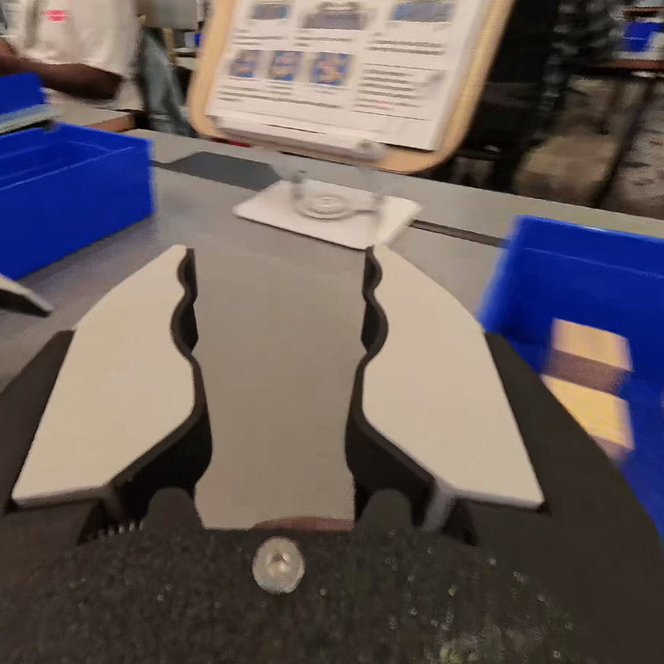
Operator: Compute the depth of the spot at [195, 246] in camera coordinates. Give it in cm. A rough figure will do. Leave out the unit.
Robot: 48
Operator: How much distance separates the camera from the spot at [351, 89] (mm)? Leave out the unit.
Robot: 396
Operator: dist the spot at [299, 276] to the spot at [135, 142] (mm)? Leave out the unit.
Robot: 306
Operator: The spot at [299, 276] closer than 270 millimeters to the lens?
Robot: nope
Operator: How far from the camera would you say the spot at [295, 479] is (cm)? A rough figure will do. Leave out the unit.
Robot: 27
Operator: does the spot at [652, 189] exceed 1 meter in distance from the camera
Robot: yep
